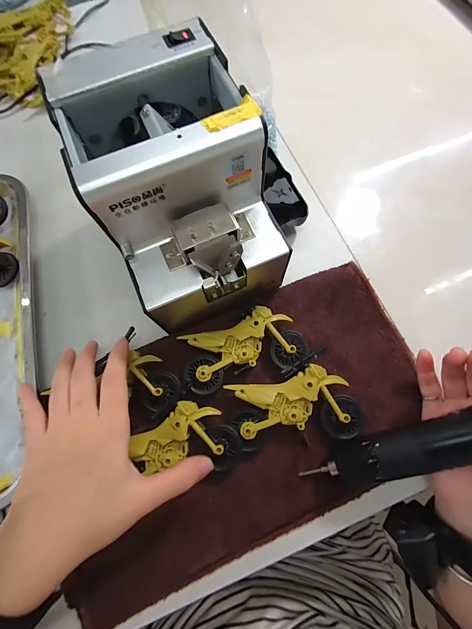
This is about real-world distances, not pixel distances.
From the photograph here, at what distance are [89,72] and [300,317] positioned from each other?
259mm

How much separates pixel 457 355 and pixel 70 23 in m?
0.651

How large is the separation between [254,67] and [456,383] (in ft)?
1.214

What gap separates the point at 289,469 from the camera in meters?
0.249

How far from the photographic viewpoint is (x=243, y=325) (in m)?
0.268

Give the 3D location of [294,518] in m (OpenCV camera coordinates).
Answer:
(0.050, 0.172, 0.237)

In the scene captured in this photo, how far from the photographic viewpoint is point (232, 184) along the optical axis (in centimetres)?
20.9

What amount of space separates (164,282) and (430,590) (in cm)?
35.7

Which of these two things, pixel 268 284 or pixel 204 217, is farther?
pixel 268 284

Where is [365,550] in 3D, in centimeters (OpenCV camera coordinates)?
(15.9, 29.1, 34.7)

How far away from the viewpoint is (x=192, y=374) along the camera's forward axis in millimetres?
261

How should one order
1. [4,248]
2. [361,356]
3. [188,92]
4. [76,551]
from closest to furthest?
[76,551] < [188,92] < [361,356] < [4,248]

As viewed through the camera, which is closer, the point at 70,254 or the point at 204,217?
the point at 204,217

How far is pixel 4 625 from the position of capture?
158 mm

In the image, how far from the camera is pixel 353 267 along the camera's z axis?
28.4 centimetres

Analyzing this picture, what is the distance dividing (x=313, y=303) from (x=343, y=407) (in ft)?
0.339

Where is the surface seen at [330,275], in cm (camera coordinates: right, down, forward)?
(9.7, -4.0, 28.8)

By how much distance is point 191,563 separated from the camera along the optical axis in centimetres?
22.8

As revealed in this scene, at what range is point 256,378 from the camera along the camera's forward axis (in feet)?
0.887

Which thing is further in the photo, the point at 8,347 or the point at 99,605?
the point at 8,347

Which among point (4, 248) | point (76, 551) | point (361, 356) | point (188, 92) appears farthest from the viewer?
point (4, 248)

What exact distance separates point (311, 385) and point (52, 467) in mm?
198

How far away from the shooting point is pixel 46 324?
297mm
